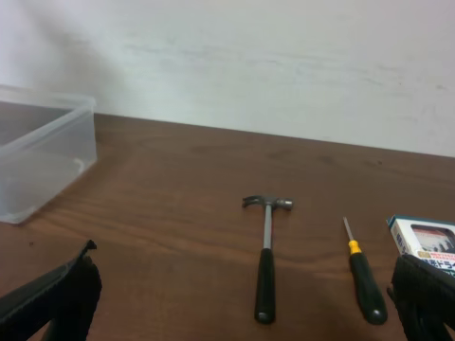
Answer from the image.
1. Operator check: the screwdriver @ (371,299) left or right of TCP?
right
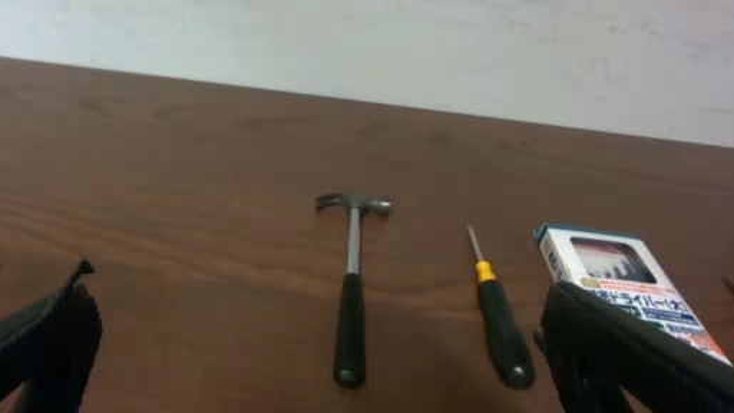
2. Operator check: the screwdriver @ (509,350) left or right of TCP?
right
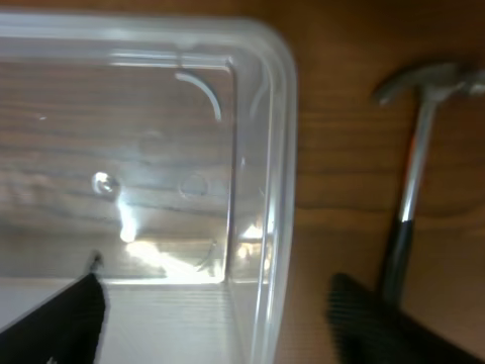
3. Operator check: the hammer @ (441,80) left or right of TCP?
right
